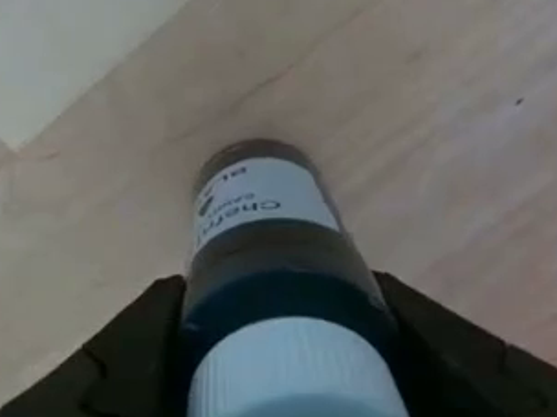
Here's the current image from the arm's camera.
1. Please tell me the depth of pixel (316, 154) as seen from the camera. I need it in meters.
Approx. 0.151 m.
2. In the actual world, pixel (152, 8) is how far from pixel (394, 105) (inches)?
Approx. 2.5 in.
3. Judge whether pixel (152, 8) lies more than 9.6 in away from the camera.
No.
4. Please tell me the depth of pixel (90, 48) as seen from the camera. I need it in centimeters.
Approx. 13.9 cm.
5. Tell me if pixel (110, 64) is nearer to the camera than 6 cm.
No.
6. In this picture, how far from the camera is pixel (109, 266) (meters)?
Approx. 0.160 m.
